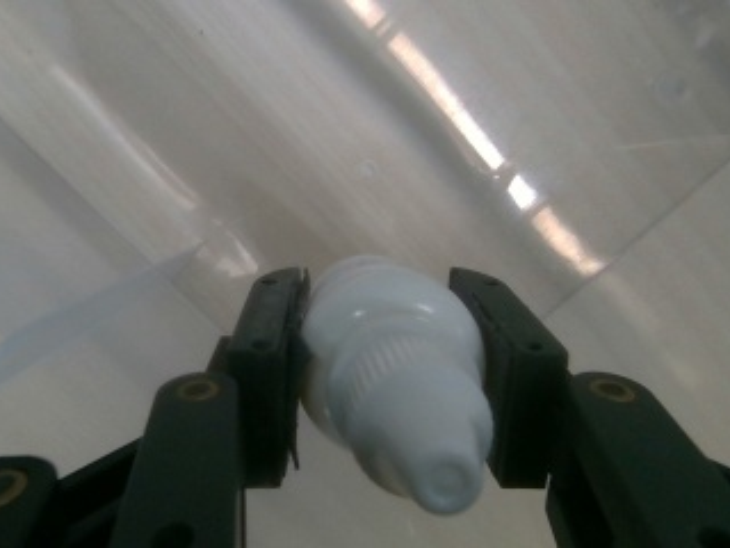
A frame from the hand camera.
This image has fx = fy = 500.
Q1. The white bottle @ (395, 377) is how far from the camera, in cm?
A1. 6.9

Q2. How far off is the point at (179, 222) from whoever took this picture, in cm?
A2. 15.4

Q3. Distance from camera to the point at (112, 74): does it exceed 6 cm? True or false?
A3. True.

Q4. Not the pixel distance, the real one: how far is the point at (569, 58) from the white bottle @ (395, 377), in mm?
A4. 125

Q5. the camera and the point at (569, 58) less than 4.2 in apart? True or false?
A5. False.

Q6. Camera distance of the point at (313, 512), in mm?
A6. 183

